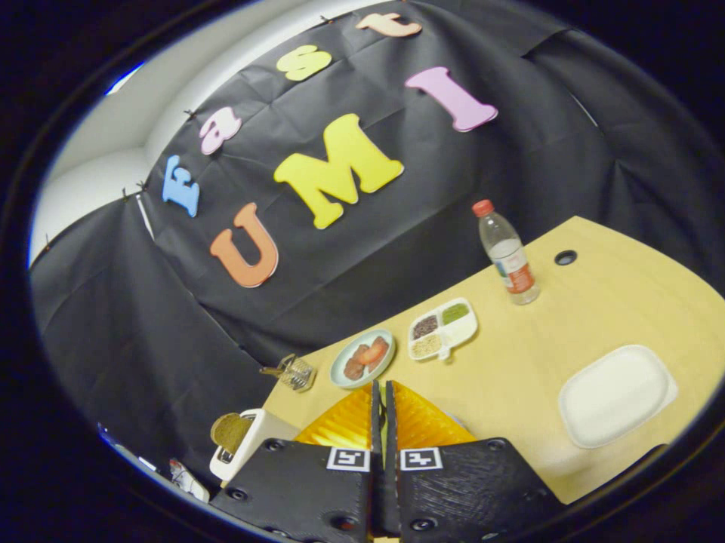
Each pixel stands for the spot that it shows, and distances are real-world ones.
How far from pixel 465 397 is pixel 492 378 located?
5.5 centimetres

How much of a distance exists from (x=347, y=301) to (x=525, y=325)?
63.1 centimetres

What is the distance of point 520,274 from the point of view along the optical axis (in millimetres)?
370

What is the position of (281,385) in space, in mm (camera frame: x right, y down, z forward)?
(-321, 487, 786)

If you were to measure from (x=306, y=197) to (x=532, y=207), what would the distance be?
768 mm

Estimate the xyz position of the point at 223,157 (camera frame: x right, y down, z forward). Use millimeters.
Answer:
(-588, -528, 766)

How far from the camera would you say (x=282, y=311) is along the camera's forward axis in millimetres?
954

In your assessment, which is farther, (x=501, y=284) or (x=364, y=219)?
(x=364, y=219)

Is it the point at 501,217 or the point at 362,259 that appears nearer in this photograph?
the point at 501,217

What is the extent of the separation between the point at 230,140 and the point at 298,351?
1086 mm

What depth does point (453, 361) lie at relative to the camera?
407 millimetres

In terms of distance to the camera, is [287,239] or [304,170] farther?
[287,239]

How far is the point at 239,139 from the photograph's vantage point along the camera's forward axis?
0.727 meters

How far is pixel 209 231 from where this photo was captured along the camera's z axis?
0.901 meters

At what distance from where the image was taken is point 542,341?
0.294 metres

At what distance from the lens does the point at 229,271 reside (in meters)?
0.941

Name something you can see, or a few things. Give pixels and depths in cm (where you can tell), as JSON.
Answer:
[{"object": "water bottle", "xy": [508, 253]}, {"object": "white tray", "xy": [616, 394]}, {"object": "pale wooden table", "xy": [529, 354], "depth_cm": 29.2}, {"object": "round plate", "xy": [362, 358], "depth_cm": 58.8}, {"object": "white toaster", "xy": [246, 445]}, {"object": "divided tray", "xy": [443, 329], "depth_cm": 49.6}]

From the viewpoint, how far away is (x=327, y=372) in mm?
679
